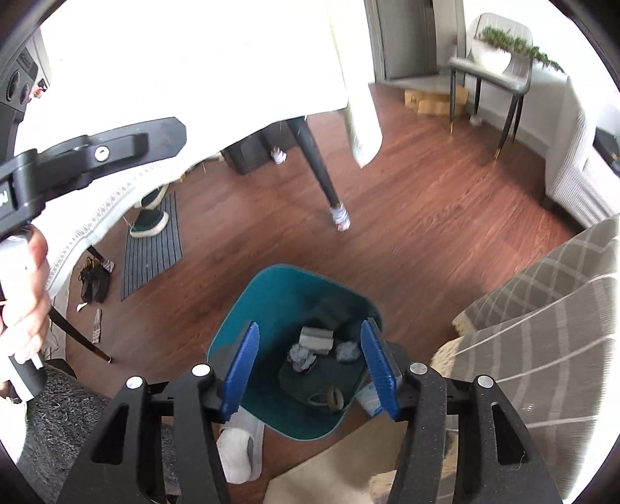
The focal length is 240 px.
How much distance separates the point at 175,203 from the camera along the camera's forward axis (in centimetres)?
109.5

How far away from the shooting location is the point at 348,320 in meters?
0.461

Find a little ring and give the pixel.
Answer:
(334, 397)

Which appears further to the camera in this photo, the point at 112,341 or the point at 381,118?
the point at 381,118

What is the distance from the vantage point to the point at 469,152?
88.6 cm

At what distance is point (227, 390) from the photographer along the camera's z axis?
0.070 metres

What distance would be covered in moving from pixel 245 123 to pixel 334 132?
3.178ft

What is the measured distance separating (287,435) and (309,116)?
1.592 metres

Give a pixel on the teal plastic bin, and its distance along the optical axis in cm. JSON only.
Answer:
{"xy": [267, 294], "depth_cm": 42.3}

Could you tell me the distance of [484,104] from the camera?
0.958 meters

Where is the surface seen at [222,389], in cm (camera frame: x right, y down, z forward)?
(-3.0, 4.4, 7.0)

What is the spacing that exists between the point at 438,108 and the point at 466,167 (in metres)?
0.592

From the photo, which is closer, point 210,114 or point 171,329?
point 210,114

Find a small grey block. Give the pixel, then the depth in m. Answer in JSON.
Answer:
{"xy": [316, 337], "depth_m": 0.524}

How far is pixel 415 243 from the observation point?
68.5 cm

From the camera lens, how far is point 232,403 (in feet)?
0.235

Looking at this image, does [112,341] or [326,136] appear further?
[326,136]

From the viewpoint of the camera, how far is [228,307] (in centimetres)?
69.9

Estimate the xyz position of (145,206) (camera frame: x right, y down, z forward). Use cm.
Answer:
(-92.1, -31.0, 108.2)
